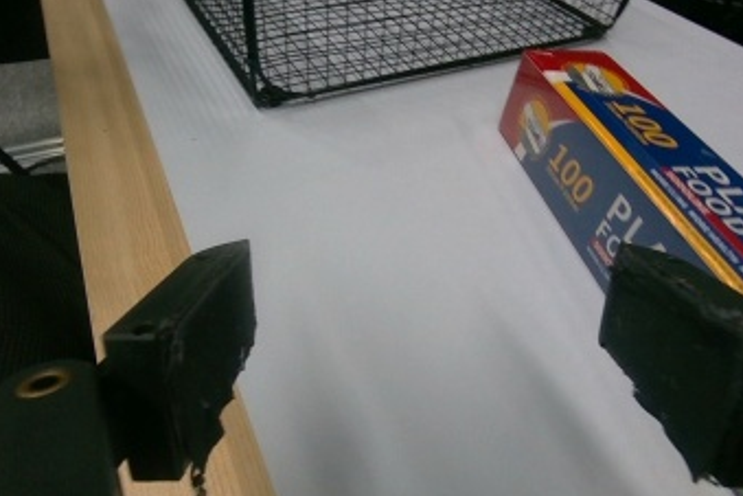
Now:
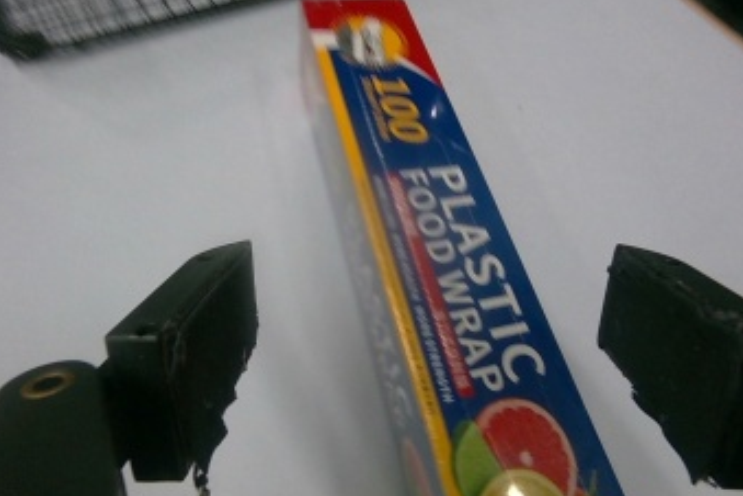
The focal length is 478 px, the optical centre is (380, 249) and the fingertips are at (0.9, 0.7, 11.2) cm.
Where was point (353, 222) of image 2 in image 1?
[621, 213]
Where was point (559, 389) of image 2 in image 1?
out of view
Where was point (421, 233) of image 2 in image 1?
[713, 212]
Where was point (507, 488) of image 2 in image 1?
out of view
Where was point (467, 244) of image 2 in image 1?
out of view
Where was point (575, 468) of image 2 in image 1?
out of view
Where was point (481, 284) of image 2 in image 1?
out of view
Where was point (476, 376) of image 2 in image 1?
out of view
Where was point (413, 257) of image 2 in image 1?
[716, 230]
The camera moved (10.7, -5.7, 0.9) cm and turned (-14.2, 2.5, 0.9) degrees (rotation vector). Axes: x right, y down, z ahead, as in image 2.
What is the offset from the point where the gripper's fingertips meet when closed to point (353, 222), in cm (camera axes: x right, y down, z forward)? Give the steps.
Match in image 1: (621, 213)
Lens distortion: small
Without the rotation = (621, 213) rotated by (14.2, -2.5, -0.9) degrees = (605, 87)
Parallax in x = 605 - 353 = 252 px
Pixels from centre = 605 - 380 = 225 px
Depth = (focal length * move right - pixels from centre * move ahead) / parallax = (478 * 10.7 - 225 * 0.9) / 252 = (5114.6 - 202.5) / 252 = 4912.1 / 252 = 19.5 cm
Right of the camera = (x - centre x) * depth / focal length = (353 - 380) * 19.5 / 478 = -1.1 cm
Down from the camera = (y - centre y) * depth / focal length = (222 - 249) * 19.5 / 478 = -1.1 cm
Offset = (right, down, depth) - fingertips = (-1.1, -1.1, 19.5) - (0.9, 0.7, 11.2) = (-2.0, -1.8, 8.3) cm
Would the fingertips close on that exact spot? no
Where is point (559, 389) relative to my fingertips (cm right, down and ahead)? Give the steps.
Match in image 1: out of view, so can't triangulate
Depth by eye ~ 15.2 cm
Right of the camera = (x - centre x) * depth / focal length = (559 - 380) * 15.2 / 478 = 5.7 cm
Down from the camera = (y - centre y) * depth / focal length = (389 - 249) * 15.2 / 478 = 4.5 cm
Offset = (right, down, depth) - fingertips = (5.7, 4.5, 15.2) - (0.9, 0.7, 11.2) = (4.8, 3.8, 4.0) cm
Would the fingertips close on that exact spot? no
